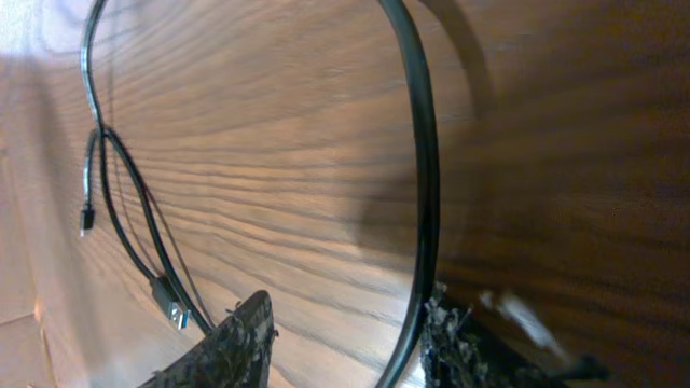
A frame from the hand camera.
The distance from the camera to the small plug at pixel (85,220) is 33 centimetres.
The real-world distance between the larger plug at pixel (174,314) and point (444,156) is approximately 21 centimetres.
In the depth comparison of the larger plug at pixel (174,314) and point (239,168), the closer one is point (239,168).
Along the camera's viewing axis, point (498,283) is 8 centimetres out.
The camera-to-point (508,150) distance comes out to 7 centimetres.
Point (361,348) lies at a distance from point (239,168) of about 8 centimetres.
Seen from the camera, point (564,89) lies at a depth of 6 centimetres.
